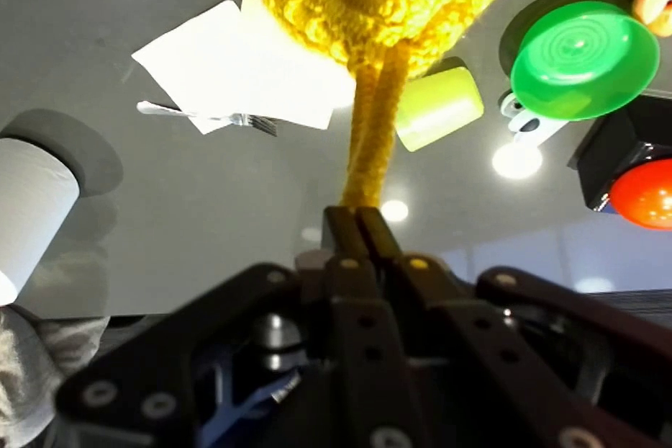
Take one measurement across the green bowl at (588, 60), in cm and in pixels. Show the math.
Actual span ≈ 12.0 cm
Edge pixels: (533, 25), (629, 102)
Span in pixels = √((629 − 533)² + (102 − 25)²) = 123 px
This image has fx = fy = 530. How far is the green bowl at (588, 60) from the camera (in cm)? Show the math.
Distance = focal length × actual span / span in pixels = 530 × 12.0 / 123 = 51.7 cm
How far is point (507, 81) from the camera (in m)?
0.576
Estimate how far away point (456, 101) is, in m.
0.546
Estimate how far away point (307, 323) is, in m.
0.122
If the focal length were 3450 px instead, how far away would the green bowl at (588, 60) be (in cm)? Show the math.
Distance = focal length × actual span / span in pixels = 3450 × 12.0 / 123 = 336.6 cm
